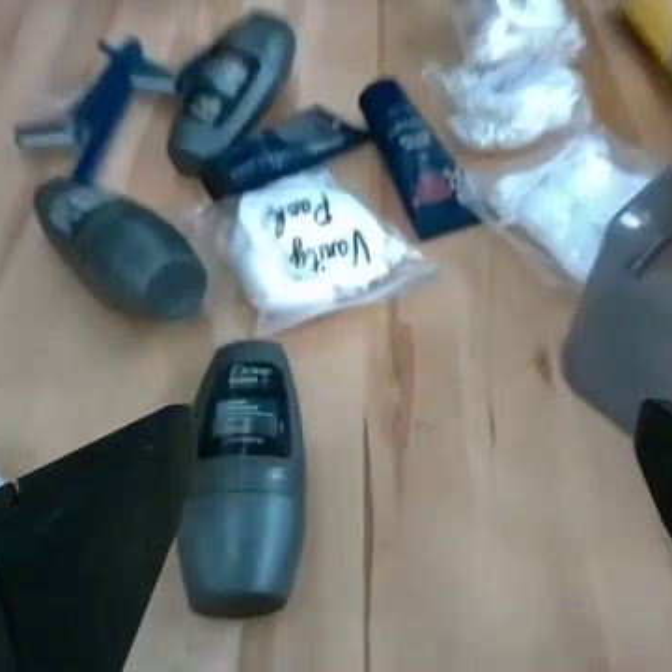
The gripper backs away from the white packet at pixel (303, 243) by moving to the right.
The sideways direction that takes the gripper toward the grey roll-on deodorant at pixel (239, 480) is left.
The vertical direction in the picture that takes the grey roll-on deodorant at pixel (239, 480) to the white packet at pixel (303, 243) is up.
